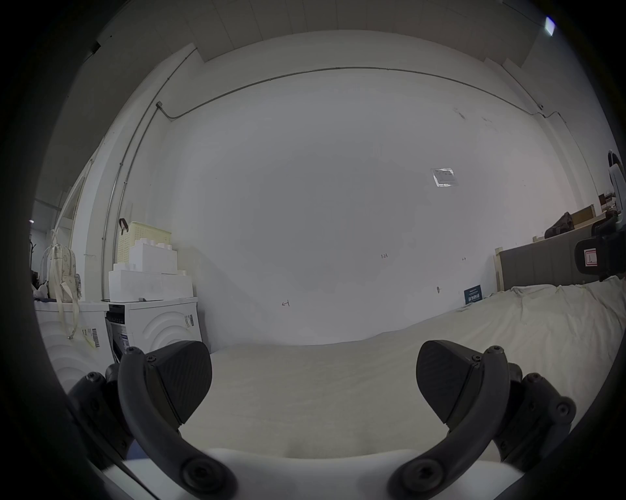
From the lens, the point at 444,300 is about 39.4 in away.
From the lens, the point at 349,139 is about 49.3 in away.
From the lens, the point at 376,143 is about 48.3 in away.
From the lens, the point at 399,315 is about 40.1 in away.
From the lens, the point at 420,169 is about 45.8 in away.
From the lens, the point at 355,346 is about 34.1 in away.
